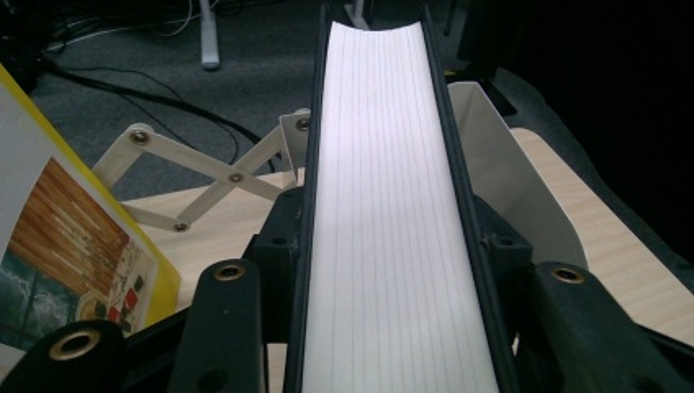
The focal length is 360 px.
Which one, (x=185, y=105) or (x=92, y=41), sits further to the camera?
(x=92, y=41)

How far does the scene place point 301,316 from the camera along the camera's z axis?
0.07m

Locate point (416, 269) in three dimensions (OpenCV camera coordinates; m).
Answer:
(0.016, 0.016, 0.080)

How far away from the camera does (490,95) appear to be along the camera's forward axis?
153.5cm

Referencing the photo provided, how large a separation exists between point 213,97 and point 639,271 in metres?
1.37

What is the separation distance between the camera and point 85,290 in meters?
0.17

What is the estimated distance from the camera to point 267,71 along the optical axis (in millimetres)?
1507

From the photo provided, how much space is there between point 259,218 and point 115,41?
65.11 inches

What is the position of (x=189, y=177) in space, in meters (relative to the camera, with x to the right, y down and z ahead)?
(-0.509, -0.061, 1.145)

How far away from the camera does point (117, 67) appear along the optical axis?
4.654 ft

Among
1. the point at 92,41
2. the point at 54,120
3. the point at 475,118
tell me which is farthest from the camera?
the point at 92,41

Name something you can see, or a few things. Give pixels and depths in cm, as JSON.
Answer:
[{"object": "yellow book", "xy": [72, 246], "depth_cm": 16.7}]

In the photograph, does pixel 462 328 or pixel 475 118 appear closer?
pixel 462 328

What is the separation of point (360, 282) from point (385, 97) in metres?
0.07

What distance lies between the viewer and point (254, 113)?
4.375 ft

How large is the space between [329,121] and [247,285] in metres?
0.06

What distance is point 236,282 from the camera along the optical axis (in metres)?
0.07

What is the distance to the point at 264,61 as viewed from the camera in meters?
1.55
